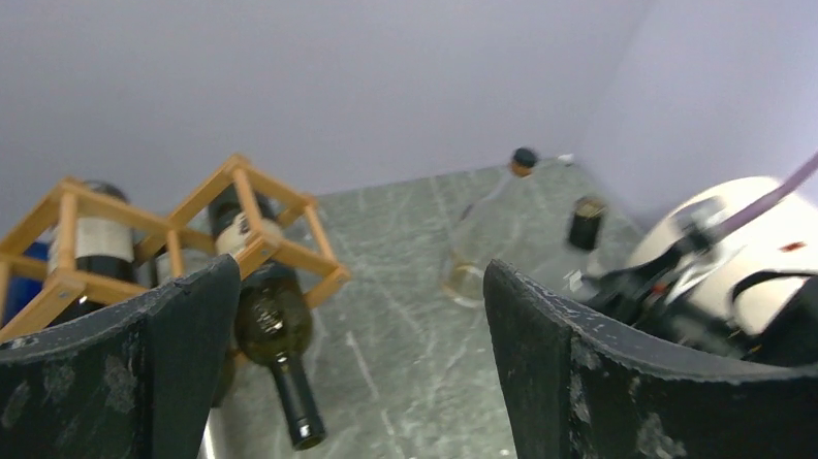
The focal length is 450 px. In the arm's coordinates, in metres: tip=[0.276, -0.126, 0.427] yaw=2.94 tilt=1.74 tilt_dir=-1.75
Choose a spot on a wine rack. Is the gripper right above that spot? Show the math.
Wine rack: pixel (71, 201)
Where the gripper would land: below the image
Offset right in the image ≈ -0.246 m
Offset up in the image ≈ 0.200 m
Image right, in the arm's axes = (cos(yaw), sin(yaw)) = (cos(2.94), sin(2.94)) = (-0.980, 0.200)
Image up, in the arm's axes = (-sin(yaw), cos(yaw)) = (-0.200, -0.980)
Move = offset right * image right + offset up * image up = -0.246 * (-0.980, 0.200) + 0.200 * (-0.200, -0.980) = (0.201, -0.245) m
Goal = tip + move = (0.276, -0.126) + (0.201, -0.245) = (0.477, -0.371) m
Distance to move = sqrt(0.201^2 + (-0.245)^2) = 0.317 m
Lined up (within 0.02 m)? 0.317 >= 0.02, so no
